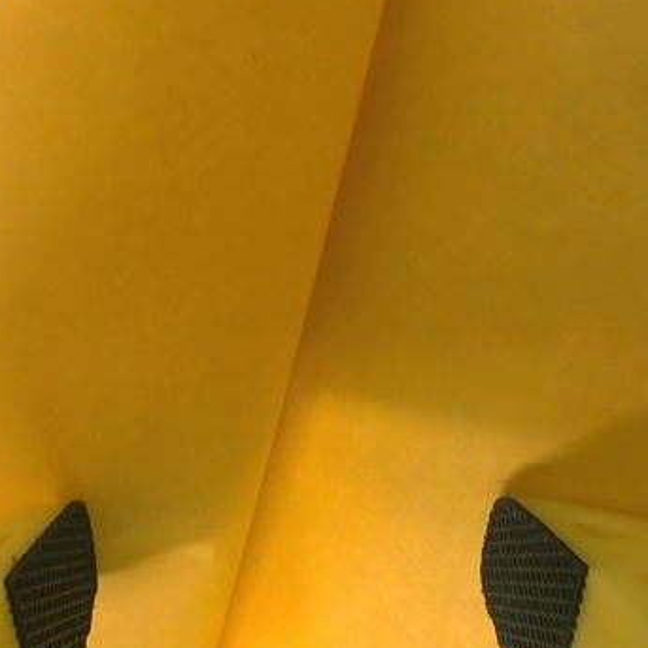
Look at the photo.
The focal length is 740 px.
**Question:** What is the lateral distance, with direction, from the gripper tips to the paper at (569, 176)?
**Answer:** 1.1 inches to the right, more or less.

